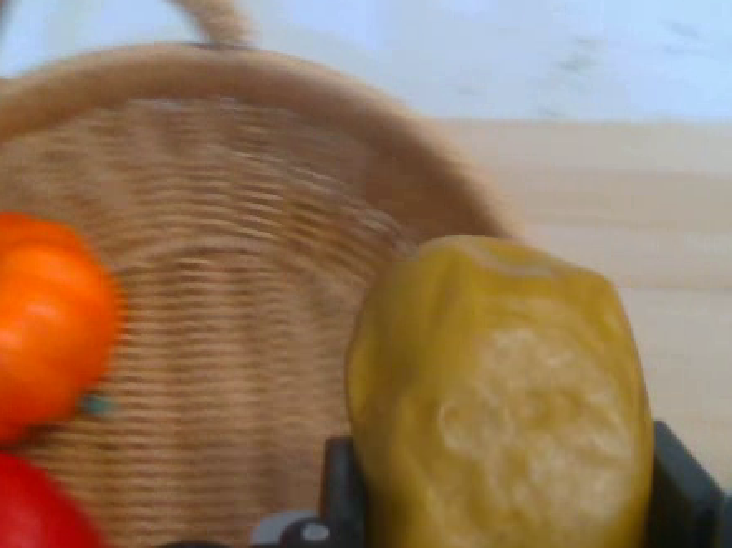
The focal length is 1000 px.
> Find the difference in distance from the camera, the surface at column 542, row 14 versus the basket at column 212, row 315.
By about 5.7 cm.
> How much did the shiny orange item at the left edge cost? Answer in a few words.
Can't tell from the photo.
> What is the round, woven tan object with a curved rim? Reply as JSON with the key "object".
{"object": "basket"}
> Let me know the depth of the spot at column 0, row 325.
That's 30.5 cm.
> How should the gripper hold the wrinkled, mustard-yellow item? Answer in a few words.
Gently but securely, without squeezing hard.
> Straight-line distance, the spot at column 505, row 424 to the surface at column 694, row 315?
Around 22.9 cm, point to point.
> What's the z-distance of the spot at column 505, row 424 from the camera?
Somewhere near 15.4 cm.
